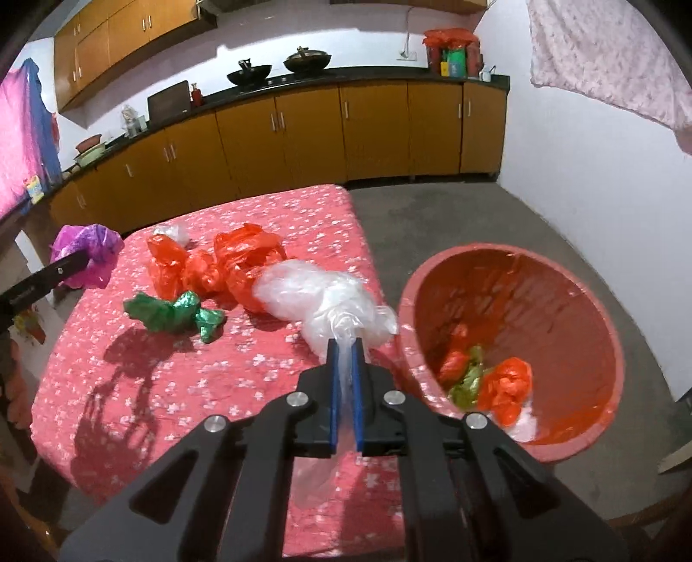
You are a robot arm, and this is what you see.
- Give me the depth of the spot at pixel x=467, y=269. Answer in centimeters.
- 32.3 centimeters
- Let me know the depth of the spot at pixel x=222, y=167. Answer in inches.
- 57.6 inches
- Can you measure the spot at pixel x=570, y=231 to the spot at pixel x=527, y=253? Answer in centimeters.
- 127.8 centimeters
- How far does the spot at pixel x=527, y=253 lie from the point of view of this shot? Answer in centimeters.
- 29.8 centimeters
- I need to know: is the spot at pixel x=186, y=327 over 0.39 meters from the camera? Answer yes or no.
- no
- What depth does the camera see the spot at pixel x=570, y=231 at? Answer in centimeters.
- 105.6 centimeters
